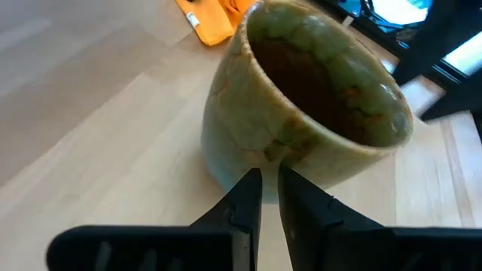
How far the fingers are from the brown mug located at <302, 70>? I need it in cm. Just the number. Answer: 8.9
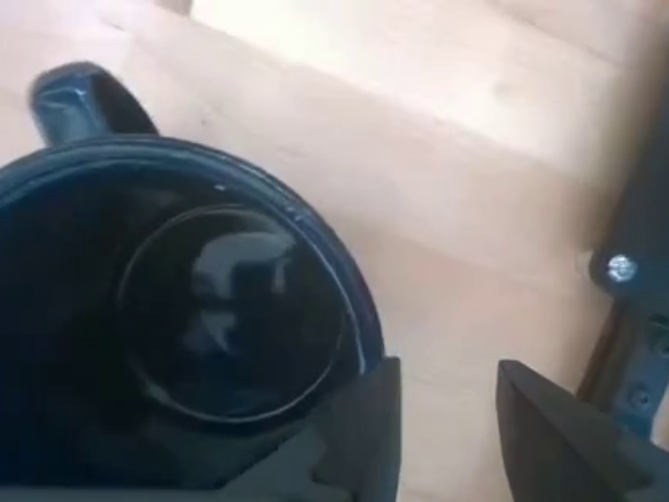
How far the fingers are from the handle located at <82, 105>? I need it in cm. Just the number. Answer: 10.6
